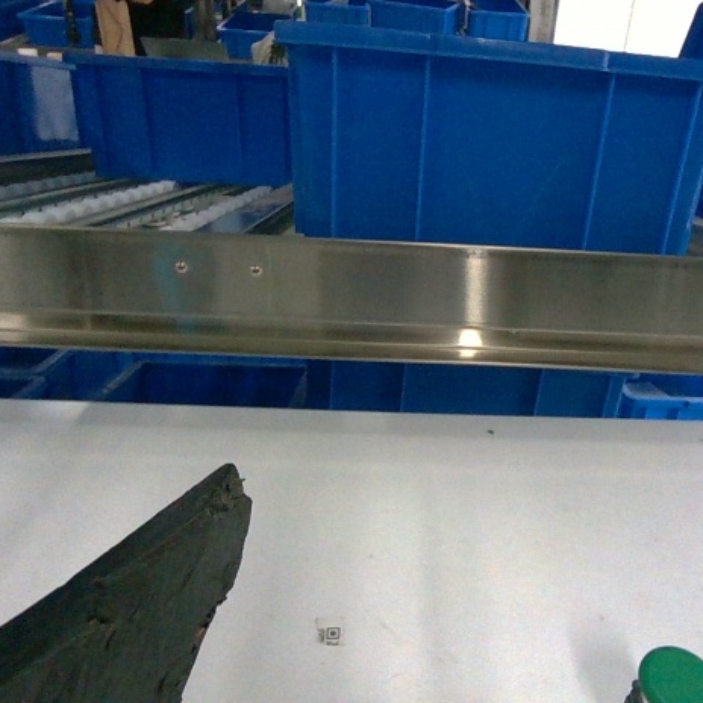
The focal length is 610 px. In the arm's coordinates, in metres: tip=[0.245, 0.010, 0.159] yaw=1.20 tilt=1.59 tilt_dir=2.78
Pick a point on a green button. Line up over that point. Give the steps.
Green button: pixel (679, 678)
Spot straight below the gripper: below the image
Error right in the image ≈ 0.108 m
Error up in the image ≈ 0.094 m
Image right, in the arm's axes = (cos(yaw), sin(yaw)) = (cos(1.20), sin(1.20)) = (0.362, 0.932)
Image up, in the arm's axes = (-sin(yaw), cos(yaw)) = (-0.932, 0.362)
Move = error right * image right + error up * image up = 0.108 * (0.362, 0.932) + 0.094 * (-0.932, 0.362) = (-0.049, 0.135) m
Goal = tip + move = (0.245, 0.010) + (-0.049, 0.135) = (0.196, 0.145) m
Distance to move = sqrt((-0.049)^2 + 0.135^2) = 0.144 m
Already lined up (within 0.02 m)? 0.144 >= 0.02, so no
